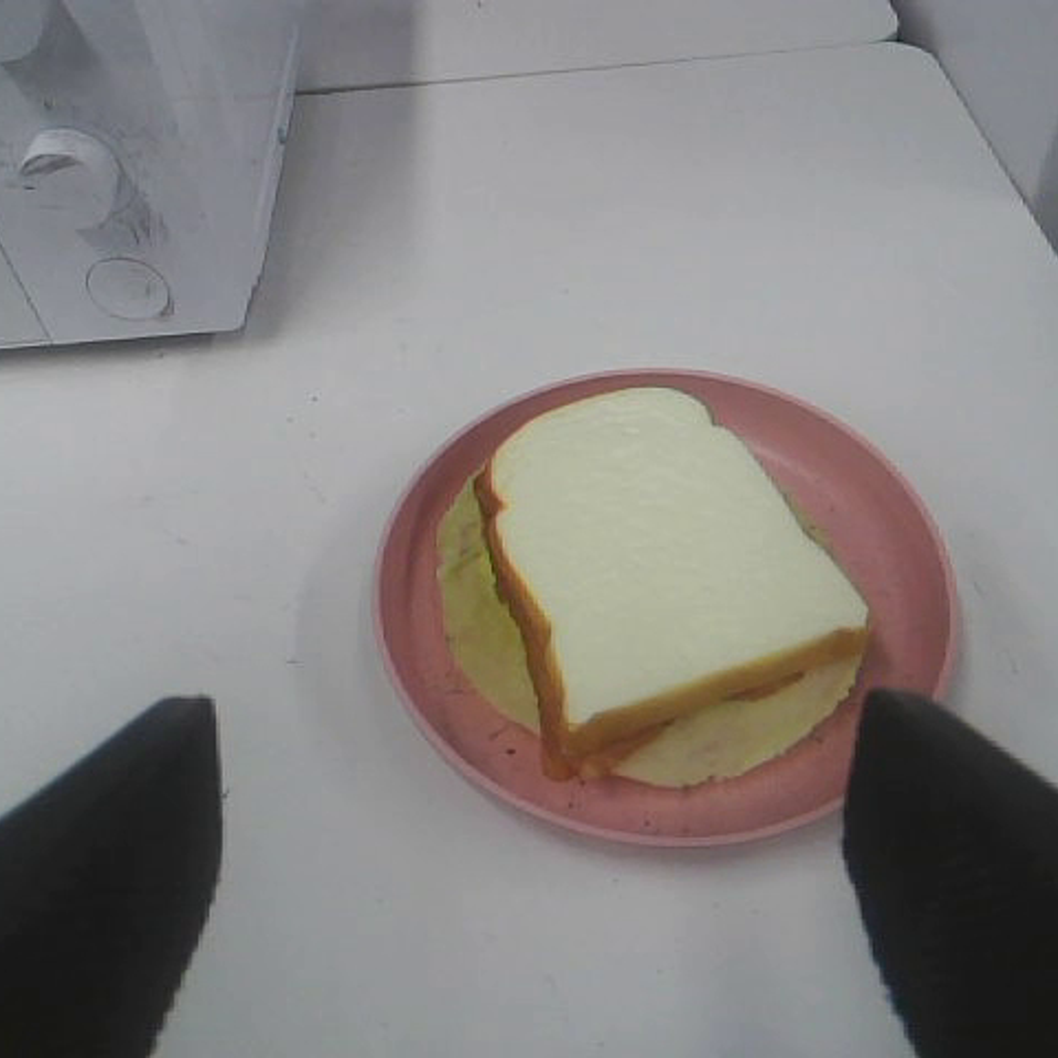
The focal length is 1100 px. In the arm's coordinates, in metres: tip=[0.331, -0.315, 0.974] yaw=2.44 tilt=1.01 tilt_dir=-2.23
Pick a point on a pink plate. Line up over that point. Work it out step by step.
Pink plate: at (909, 554)
Where the gripper would land: below the image
Gap right in the image: about 0.133 m
Gap up in the image: about 0.178 m
Image right, in the arm's axes = (cos(yaw), sin(yaw)) = (cos(2.44), sin(2.44)) = (-0.764, 0.645)
Image up, in the arm's axes = (-sin(yaw), cos(yaw)) = (-0.645, -0.764)
Move = gap right * image right + gap up * image up = 0.133 * (-0.764, 0.645) + 0.178 * (-0.645, -0.764) = (-0.216, -0.050) m
Target = tip + move = (0.331, -0.315) + (-0.216, -0.050) = (0.115, -0.365) m
Length of the move = sqrt((-0.216)^2 + (-0.050)^2) = 0.222 m
Lined up before the move (within 0.02 m)? 0.222 >= 0.02, so no
